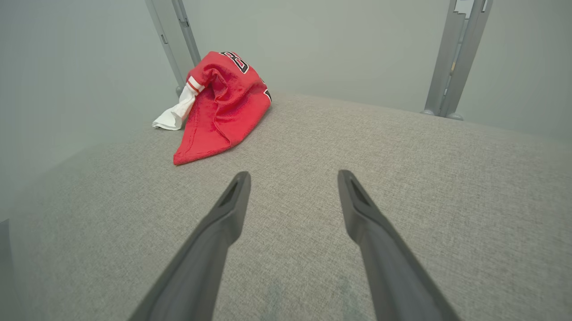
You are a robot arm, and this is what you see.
Of point (424,310) and point (64,282), the one nearer the lens is point (424,310).
From where the picture was taken, point (188,30) is about 38.0 inches away.
Between point (146,39) and point (502,43), the distance is 43.9 inches.
From the lens, point (80,69) is about 28.3 inches away.
The camera is separated from point (502,43) by 17.2 inches.
